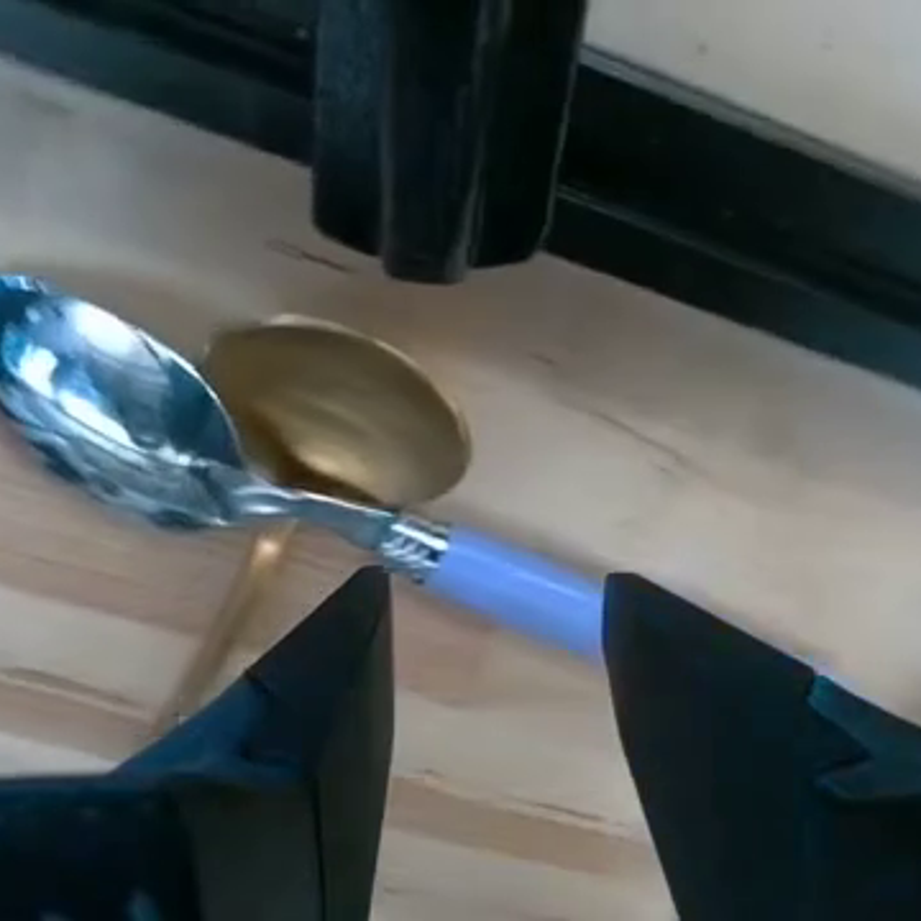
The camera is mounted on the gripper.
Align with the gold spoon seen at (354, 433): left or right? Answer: Left.
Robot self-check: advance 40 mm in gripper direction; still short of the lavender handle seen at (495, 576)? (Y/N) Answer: N.
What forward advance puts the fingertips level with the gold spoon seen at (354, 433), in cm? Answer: About 2.3 cm.
